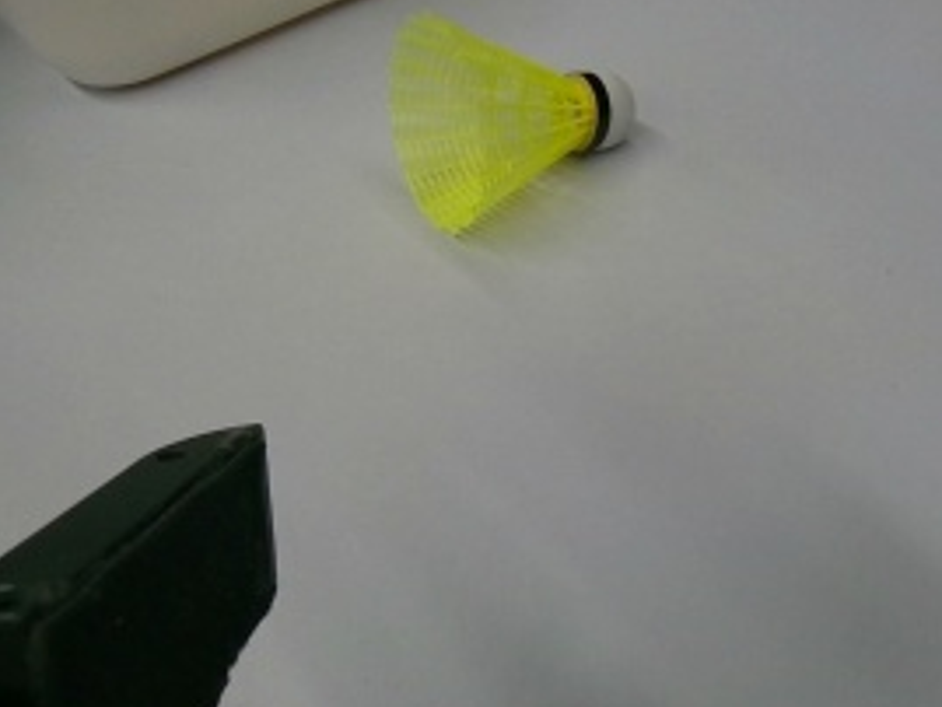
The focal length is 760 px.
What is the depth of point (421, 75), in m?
0.246
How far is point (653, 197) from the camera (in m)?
0.257
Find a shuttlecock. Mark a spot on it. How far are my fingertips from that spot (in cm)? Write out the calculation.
Where the fingertips would meet: at (626, 436), depth ≈ 11.2 cm
Shuttlecock: at (502, 103), depth ≈ 23.7 cm
Forward = object depth - fingertip depth = 23.7 - 11.2 = 12.5 cm
Right of the fingertips ≈ -2.9 cm
Down from the fingertips ≈ -9.7 cm
Straight-line distance = √(forward² + right² + down²) = √(12.5² + (-2.9)² + (-9.7)²) = 16.1 cm
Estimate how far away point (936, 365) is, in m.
0.201
